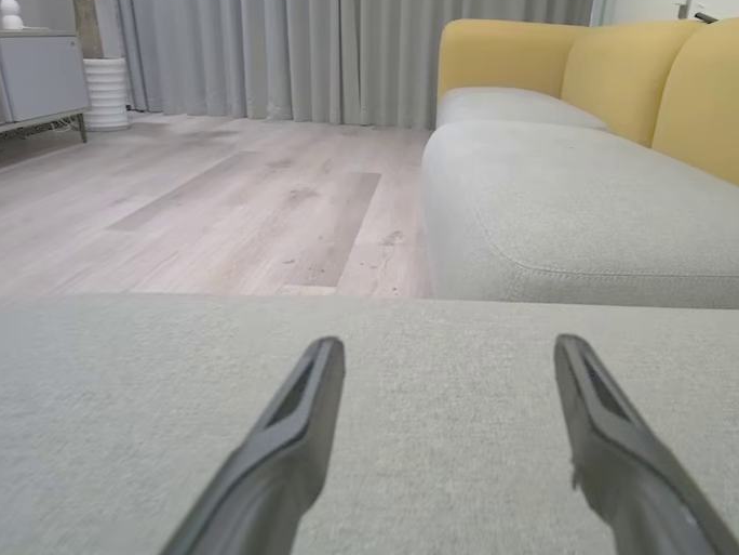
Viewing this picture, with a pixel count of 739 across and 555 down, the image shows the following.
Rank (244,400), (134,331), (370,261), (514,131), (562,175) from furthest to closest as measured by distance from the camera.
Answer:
(370,261) → (514,131) → (562,175) → (134,331) → (244,400)

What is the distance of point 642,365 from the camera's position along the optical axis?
0.30m

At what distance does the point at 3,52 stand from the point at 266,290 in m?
1.75

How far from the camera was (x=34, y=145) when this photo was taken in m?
2.70

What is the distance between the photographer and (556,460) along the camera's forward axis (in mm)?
222

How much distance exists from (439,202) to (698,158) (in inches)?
28.06

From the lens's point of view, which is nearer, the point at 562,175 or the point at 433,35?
the point at 562,175

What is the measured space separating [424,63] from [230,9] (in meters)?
1.24

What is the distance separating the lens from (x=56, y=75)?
99.73 inches

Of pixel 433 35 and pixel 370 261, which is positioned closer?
pixel 370 261

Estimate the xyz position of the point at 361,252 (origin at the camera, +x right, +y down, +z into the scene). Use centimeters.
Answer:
(-1.9, -6.9, 151.2)

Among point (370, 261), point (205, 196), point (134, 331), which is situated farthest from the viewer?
point (205, 196)

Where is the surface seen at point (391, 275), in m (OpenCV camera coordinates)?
(0.060, -0.005, 1.373)

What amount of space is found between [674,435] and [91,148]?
2.91m

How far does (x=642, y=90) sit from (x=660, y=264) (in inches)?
50.67

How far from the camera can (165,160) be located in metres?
2.50

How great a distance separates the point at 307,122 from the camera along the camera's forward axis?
3.60 m

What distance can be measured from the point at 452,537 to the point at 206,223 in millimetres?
1629

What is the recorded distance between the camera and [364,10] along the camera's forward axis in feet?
11.19

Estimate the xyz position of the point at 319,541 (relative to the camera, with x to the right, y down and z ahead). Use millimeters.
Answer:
(-19, 98, 193)

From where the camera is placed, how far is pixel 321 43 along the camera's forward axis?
3515 millimetres

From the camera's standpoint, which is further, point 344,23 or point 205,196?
point 344,23

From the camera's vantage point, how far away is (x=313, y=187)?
2130 millimetres
